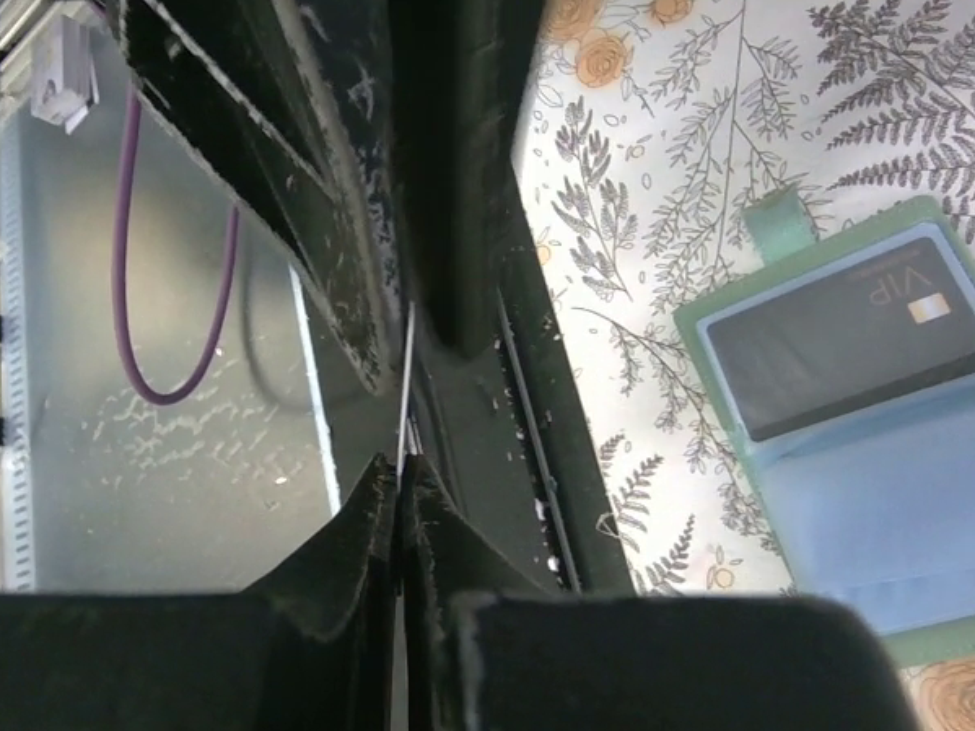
With pixel x growing to the right, is the dark grey credit card located at 871,336's x-coordinate smaller or larger than the gripper's in the camera image? -> larger
From the viewpoint of someone looking back toward the camera, is the dark grey credit card located at 871,336 on their left or right? -> left
